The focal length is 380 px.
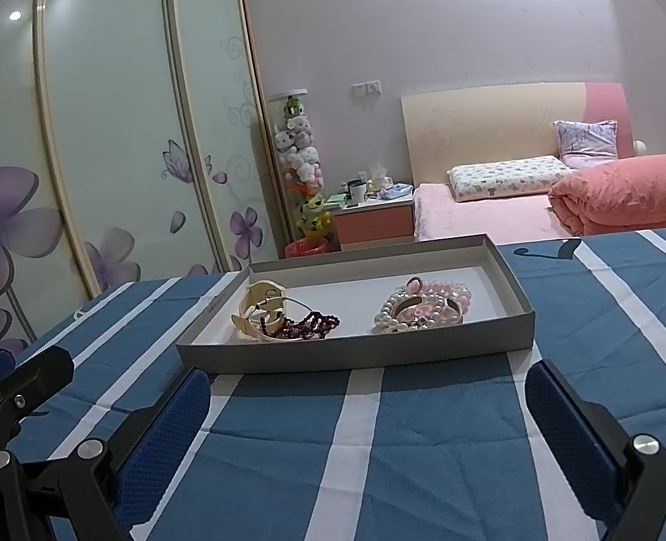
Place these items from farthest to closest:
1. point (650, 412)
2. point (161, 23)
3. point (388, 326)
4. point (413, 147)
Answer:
point (413, 147), point (161, 23), point (388, 326), point (650, 412)

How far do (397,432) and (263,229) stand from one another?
6.848 feet

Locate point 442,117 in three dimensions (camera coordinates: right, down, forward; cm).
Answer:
(63.2, -90.1, 205.2)

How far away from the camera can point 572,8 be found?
5.241ft

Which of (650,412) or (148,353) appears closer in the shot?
(650,412)

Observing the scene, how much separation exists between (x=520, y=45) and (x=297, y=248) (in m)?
1.860

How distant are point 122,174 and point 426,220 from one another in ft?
4.166

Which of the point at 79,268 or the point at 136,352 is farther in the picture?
the point at 79,268

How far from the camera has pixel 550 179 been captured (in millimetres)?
1634

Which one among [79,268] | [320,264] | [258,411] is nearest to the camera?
[258,411]

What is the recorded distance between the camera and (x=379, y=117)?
2.189 m

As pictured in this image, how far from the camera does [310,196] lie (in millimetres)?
2291

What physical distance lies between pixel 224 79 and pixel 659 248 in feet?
6.892

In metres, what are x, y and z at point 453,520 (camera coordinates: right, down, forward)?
(0.061, 0.136, 0.165)

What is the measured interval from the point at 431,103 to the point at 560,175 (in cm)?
86.8

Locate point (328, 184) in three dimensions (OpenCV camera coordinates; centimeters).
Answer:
(-3.2, -55.3, 241.6)

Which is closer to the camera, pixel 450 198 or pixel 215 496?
pixel 215 496

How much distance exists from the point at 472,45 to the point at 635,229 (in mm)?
1544

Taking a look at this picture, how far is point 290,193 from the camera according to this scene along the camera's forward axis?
2.291 metres

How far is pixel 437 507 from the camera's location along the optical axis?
6.94 inches

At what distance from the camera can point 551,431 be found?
0.266 feet

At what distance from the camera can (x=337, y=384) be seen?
305mm

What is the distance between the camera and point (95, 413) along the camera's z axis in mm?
310
